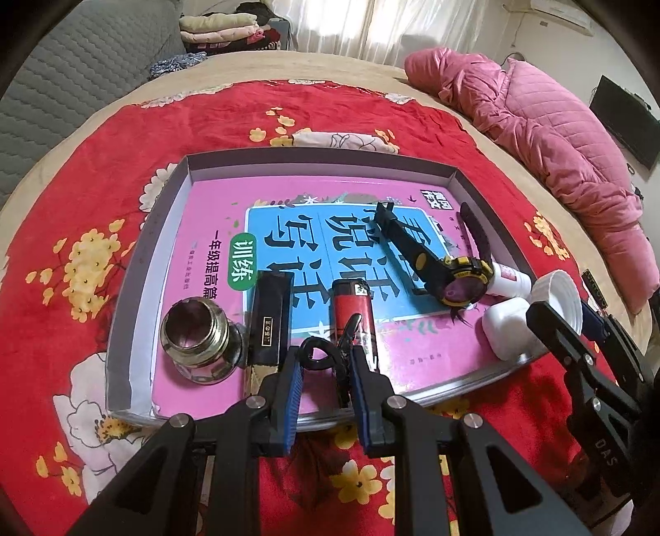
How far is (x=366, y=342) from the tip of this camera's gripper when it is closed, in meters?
0.023

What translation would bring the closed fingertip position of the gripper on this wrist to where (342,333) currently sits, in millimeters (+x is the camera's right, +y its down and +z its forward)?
(8, -10, 6)

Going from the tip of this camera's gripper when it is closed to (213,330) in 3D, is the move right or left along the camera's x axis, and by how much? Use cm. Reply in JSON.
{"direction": "left", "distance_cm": 5.1}

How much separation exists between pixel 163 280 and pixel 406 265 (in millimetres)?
176

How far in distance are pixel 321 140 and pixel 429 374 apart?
0.871 ft

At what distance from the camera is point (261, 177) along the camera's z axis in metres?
0.221

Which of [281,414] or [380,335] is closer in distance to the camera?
[281,414]

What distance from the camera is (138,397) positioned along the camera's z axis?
0.099 metres

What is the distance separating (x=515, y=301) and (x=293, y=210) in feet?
0.637

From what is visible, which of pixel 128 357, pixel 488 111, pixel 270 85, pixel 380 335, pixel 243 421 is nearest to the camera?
pixel 243 421

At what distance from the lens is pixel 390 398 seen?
7.8 cm

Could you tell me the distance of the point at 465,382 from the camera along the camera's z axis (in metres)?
0.138

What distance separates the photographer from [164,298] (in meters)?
0.142

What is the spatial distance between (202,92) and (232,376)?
555mm

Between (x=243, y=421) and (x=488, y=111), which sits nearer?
(x=243, y=421)

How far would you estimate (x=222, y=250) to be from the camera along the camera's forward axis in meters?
0.169

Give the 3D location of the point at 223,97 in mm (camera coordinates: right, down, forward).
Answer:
(-189, -347, 335)

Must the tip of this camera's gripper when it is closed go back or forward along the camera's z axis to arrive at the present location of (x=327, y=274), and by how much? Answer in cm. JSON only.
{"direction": "forward", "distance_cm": 3.9}

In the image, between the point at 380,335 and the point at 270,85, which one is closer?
the point at 380,335

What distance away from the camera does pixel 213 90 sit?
1.220ft

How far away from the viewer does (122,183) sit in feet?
0.637

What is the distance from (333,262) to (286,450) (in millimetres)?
131

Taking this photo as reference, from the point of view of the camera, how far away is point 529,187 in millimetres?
405

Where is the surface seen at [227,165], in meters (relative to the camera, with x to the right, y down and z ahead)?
(-0.096, -0.118, 0.209)

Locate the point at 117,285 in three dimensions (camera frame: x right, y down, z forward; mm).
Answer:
(-154, -2, 139)

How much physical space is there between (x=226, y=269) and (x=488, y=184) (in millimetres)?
388

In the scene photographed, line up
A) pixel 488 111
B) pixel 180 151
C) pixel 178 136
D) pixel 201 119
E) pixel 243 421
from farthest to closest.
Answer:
pixel 488 111
pixel 201 119
pixel 178 136
pixel 180 151
pixel 243 421
